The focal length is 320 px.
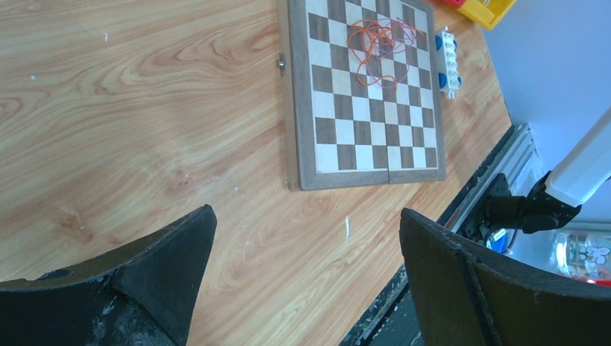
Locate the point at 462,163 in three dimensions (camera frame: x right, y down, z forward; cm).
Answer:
(29.2, -1.8, 59.7)

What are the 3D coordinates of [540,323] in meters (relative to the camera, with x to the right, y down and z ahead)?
(0.044, 0.028, 0.059)

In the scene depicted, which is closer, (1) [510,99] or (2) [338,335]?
(2) [338,335]

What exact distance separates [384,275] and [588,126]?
630mm

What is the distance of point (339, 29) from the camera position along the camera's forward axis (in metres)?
0.400

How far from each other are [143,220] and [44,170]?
0.081 meters

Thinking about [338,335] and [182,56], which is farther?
[338,335]

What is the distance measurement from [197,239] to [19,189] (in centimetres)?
19.9

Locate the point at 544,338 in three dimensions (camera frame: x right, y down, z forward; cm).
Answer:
(4.5, 3.1, 5.9)

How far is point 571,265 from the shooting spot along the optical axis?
80.1cm

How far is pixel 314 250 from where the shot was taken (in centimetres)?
38.6

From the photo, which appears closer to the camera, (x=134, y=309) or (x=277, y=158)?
(x=134, y=309)

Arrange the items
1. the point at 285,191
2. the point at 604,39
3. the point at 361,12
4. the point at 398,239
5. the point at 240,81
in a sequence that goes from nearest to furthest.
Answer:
1. the point at 240,81
2. the point at 285,191
3. the point at 361,12
4. the point at 398,239
5. the point at 604,39

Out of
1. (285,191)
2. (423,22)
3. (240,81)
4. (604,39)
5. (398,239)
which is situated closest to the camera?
(240,81)

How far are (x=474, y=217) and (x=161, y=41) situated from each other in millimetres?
571

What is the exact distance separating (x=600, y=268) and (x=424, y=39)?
0.733m

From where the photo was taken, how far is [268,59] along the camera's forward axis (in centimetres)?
36.6

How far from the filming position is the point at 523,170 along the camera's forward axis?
74.3cm

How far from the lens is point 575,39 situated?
25.34 inches

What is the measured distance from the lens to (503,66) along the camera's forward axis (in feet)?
2.471

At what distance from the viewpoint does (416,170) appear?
47.2 cm

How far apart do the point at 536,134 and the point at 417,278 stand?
33.86 inches

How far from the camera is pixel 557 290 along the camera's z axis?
62mm
